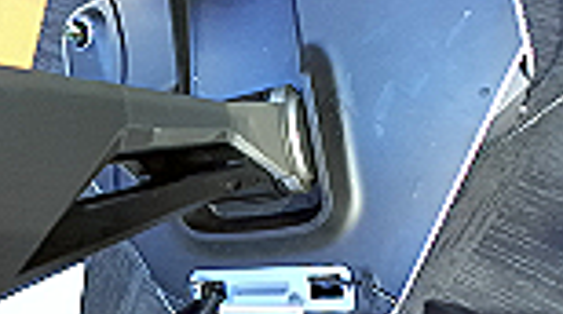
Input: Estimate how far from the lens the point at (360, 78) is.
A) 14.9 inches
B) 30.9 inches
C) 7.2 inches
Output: A
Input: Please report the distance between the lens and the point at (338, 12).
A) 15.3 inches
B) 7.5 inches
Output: A
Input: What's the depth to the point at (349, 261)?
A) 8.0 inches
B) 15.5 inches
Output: B
